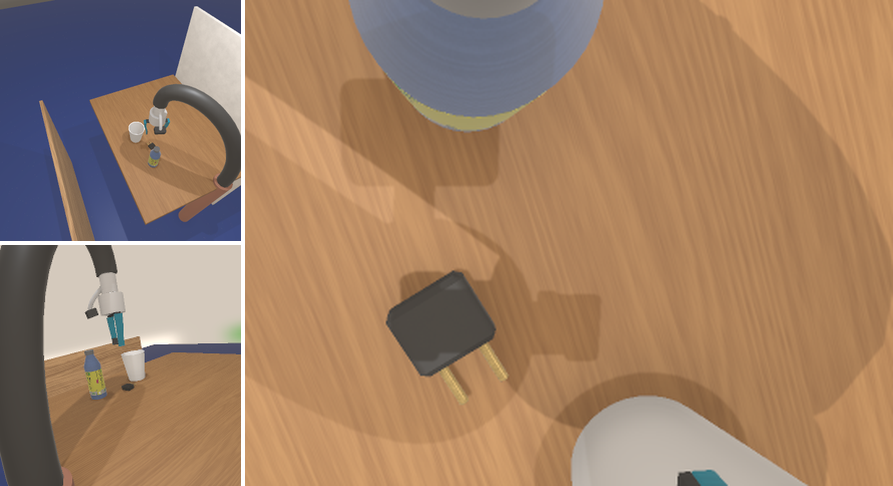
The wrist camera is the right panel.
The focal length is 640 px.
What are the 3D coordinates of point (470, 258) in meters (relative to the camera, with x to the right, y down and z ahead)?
(-0.040, 0.006, 0.254)

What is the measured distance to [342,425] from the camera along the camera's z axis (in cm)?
25.4

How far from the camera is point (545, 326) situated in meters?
0.264

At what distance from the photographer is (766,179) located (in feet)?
0.890

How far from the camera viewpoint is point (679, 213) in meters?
0.267

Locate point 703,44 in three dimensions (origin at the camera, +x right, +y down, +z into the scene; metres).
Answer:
(0.050, -0.075, 0.260)

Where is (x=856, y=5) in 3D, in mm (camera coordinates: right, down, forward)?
(107, -89, 268)

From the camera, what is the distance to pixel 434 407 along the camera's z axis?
260 millimetres

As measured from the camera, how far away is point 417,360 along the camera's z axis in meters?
0.241

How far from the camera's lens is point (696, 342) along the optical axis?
276 mm

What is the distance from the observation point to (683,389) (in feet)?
0.912

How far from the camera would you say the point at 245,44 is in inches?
9.01
